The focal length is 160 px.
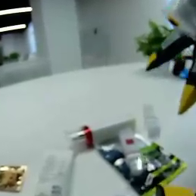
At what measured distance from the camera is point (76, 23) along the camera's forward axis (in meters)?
2.84

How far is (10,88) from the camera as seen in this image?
0.91 metres

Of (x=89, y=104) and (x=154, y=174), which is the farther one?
(x=89, y=104)

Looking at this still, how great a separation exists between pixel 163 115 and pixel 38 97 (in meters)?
0.51

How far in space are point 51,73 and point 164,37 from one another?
216.6cm

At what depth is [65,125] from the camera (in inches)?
16.71

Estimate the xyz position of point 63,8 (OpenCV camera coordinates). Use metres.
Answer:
(-0.525, -1.639, 2.565)

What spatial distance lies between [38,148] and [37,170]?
7.2 cm

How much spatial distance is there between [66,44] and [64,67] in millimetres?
446

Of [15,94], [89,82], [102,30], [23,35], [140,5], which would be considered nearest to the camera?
[15,94]

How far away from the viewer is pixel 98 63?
3.49 m

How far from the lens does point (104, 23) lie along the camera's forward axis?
3.06m

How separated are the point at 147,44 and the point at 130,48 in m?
1.86

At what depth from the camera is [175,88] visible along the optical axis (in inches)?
29.05

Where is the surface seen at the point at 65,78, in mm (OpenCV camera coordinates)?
(-211, -132, 1051)

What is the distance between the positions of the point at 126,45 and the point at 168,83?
220.5cm

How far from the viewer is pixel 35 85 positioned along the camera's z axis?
2.957ft

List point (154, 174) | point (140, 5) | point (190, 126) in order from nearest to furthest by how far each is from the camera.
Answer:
point (154, 174)
point (190, 126)
point (140, 5)

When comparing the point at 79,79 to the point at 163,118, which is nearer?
the point at 163,118

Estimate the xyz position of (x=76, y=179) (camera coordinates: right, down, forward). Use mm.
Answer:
(-30, 134, 241)

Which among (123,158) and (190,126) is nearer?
(123,158)

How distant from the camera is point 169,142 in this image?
1.092ft

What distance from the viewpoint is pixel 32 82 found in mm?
1001
